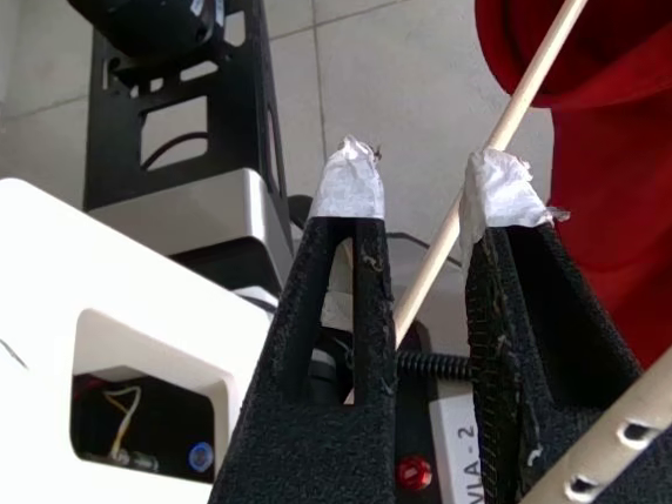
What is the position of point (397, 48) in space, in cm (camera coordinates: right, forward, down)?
(9.0, 109.0, -29.7)

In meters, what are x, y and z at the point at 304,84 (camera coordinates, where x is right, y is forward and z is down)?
(-0.046, 1.128, -0.253)

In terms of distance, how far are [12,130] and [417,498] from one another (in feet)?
3.384

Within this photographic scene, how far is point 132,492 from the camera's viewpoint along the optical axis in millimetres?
316

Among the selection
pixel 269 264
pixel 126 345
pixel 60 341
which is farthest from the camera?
pixel 269 264

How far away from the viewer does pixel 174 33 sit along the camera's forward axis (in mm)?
547

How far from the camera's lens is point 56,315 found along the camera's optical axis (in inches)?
11.46

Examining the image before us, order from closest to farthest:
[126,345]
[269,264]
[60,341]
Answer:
1. [60,341]
2. [126,345]
3. [269,264]

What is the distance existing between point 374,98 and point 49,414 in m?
0.857

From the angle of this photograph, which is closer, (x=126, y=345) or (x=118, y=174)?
(x=126, y=345)

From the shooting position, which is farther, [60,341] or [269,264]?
[269,264]

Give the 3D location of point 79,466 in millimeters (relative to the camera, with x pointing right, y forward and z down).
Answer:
(-94, 288, 78)

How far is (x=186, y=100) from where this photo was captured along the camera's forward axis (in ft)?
1.867

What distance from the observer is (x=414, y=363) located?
2.104ft

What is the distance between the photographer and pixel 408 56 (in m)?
1.077

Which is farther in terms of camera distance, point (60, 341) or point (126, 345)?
point (126, 345)

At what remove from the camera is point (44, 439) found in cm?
27.3

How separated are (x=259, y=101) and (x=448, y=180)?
0.495 meters

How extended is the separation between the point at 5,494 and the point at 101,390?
26.5 centimetres

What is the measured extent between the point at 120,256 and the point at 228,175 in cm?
18.6

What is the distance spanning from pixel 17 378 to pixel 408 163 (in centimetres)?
79.3

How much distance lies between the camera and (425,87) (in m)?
1.049

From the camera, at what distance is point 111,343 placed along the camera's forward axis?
352mm
